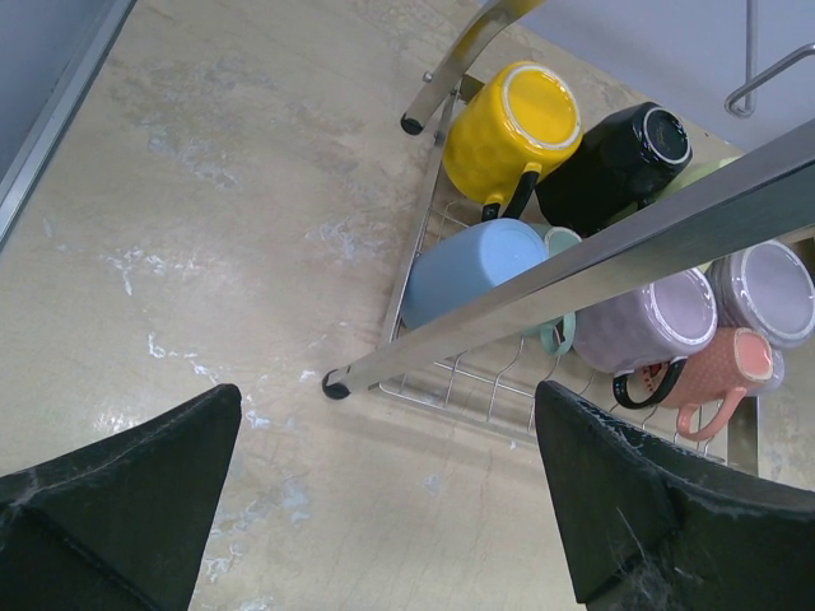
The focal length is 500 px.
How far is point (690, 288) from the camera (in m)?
0.385
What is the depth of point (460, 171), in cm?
40.8
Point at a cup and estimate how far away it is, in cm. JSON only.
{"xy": [664, 321], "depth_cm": 36.2}
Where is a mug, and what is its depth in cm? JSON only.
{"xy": [516, 133], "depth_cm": 35.3}
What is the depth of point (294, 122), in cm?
43.6
